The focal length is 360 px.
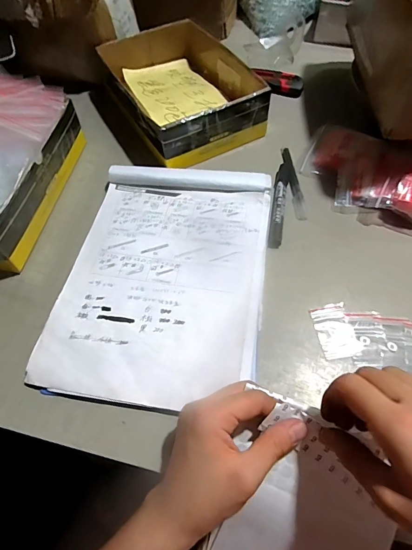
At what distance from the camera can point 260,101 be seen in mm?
493

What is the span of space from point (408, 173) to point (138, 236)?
1.120 feet

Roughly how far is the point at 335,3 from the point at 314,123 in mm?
246

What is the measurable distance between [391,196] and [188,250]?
25.6 cm

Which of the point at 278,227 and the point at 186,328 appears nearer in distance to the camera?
the point at 186,328

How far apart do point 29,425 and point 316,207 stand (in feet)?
1.35

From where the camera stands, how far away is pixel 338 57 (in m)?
0.64

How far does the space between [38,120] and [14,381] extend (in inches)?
12.94

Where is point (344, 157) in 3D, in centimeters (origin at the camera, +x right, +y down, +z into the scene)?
(18.7, -15.8, 48.1)

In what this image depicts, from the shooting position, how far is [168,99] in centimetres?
57.1

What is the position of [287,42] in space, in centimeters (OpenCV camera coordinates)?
(15.4, -44.1, 67.9)

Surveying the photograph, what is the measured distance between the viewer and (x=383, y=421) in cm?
21.8

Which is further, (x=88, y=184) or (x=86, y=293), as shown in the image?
(x=88, y=184)

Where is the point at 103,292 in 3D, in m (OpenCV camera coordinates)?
(-0.116, 0.020, 0.405)

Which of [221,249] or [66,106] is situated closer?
[221,249]

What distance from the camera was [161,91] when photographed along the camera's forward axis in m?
0.58

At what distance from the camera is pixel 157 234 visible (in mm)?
447

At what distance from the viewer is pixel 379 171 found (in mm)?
456

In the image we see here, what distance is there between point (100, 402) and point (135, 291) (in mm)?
123

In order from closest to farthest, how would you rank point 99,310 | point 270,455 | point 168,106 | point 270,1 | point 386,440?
point 386,440
point 270,455
point 99,310
point 168,106
point 270,1

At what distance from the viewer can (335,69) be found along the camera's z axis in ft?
2.07

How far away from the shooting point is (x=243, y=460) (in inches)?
10.17

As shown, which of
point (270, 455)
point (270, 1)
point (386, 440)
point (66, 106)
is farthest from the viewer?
point (270, 1)
